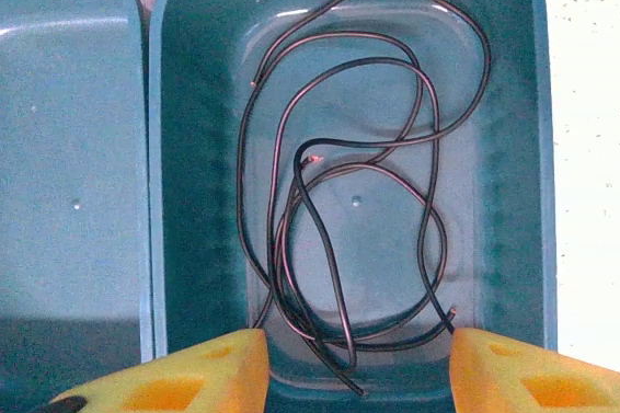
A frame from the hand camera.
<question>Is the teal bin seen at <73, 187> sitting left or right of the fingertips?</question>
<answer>Left, that's it.</answer>
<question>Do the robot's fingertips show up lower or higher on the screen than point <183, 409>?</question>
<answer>The robot's fingertips are higher in the photo.</answer>
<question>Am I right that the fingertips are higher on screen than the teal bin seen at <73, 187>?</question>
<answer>No.</answer>
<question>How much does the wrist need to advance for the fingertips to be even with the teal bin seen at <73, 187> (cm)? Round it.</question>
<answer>Around 16 cm forward.</answer>
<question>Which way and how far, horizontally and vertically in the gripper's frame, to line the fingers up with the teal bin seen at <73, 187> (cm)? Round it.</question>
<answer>It's 17 cm left and 4 cm down in the gripper's frame.</answer>
